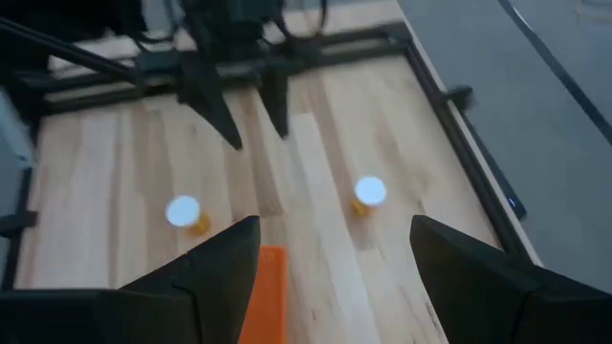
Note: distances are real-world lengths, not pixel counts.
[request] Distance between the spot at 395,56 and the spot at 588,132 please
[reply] Approximately 1637 millimetres.
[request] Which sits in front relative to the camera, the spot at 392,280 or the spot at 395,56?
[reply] Pretty sure it's the spot at 392,280.
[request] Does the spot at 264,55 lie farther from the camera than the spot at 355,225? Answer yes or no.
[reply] No
